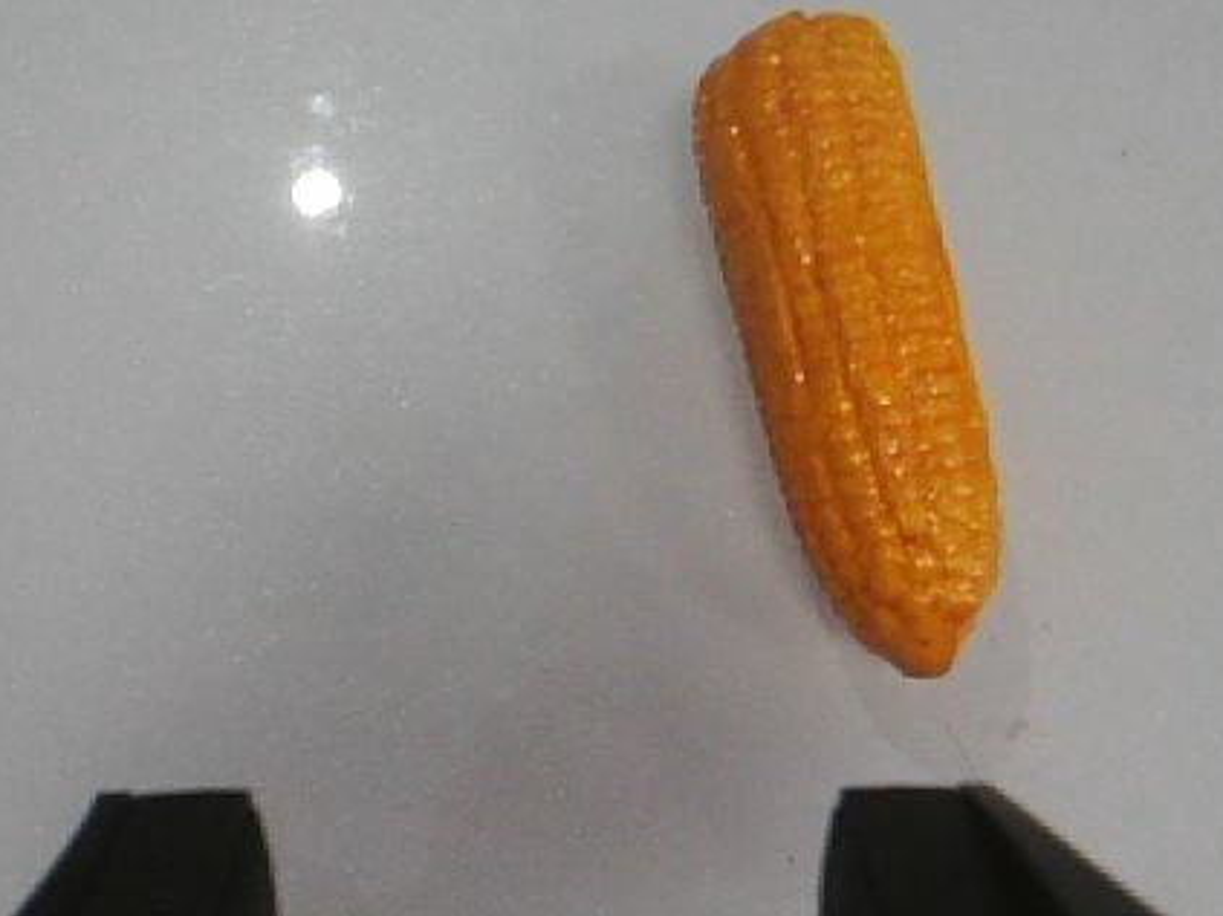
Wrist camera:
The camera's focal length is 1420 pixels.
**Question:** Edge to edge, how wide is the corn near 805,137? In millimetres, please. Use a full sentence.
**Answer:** The width of the corn near 805,137 is 40 mm.

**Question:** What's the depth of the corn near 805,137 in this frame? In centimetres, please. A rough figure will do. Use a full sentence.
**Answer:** Seen from the camera, the corn near 805,137 lies at a depth of 28 cm.

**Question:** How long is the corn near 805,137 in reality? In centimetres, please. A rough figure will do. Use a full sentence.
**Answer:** The longest side of the corn near 805,137 is approximately 14 cm.

